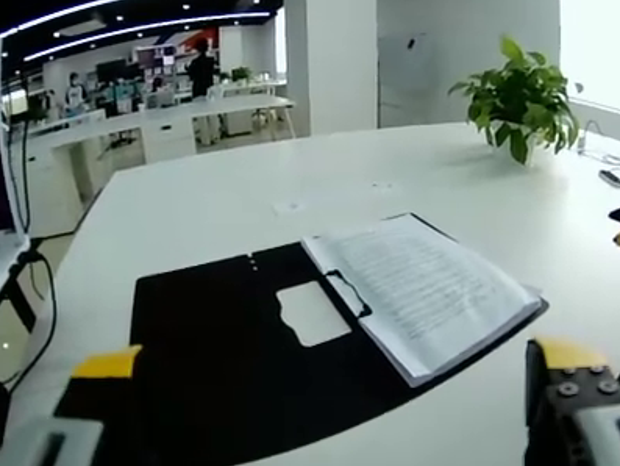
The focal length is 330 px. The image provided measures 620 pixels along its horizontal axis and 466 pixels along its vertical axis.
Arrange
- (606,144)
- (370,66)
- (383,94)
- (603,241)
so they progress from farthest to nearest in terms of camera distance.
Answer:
(383,94)
(370,66)
(606,144)
(603,241)

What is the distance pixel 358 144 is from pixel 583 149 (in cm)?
97.7

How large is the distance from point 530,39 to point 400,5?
1811 mm

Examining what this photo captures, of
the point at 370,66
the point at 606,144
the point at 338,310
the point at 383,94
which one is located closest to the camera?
the point at 338,310

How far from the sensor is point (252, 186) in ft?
2.55

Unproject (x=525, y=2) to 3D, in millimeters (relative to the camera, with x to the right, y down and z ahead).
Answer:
(1714, -1823, 1721)

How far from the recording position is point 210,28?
5.73 metres

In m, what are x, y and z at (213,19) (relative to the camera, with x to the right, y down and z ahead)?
(-2.149, -4.383, 5.635)

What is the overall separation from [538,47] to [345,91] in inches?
71.30

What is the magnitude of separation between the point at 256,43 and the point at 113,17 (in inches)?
125.71

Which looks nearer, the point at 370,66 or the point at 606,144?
the point at 606,144

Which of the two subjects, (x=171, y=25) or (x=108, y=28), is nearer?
(x=108, y=28)

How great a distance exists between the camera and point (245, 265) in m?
0.49

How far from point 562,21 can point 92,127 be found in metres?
3.96

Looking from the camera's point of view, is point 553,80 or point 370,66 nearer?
point 553,80

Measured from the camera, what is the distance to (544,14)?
1.62 metres

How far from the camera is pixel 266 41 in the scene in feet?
20.13

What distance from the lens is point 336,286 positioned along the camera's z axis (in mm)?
415

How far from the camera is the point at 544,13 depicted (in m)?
1.62

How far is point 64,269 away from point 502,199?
2.938 feet

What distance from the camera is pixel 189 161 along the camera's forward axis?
102.2 centimetres

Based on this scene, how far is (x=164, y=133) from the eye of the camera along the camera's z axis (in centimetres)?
216.5

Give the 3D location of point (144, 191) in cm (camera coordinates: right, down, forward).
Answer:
(-44.8, -10.1, 80.1)
